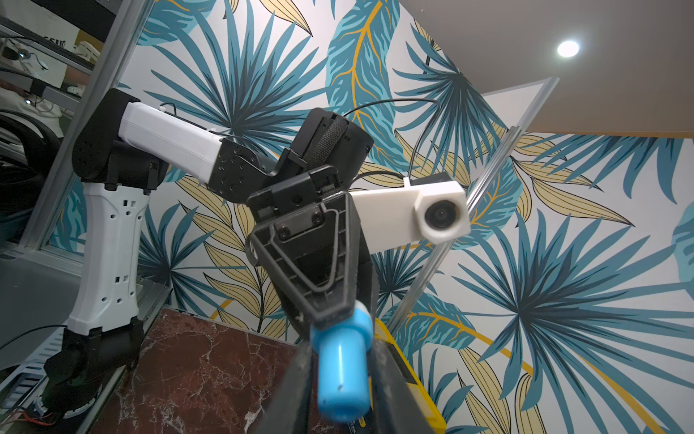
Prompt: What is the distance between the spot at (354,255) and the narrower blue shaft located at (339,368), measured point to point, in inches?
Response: Roughly 1.8 inches

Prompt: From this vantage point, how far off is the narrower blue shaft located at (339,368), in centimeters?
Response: Roughly 8.0 centimeters

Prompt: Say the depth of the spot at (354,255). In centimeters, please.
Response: Roughly 11.6 centimeters

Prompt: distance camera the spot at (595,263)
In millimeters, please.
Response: Roughly 540 millimeters

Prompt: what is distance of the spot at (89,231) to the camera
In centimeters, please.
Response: Roughly 34.4 centimeters

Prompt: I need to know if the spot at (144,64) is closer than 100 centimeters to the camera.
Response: Yes

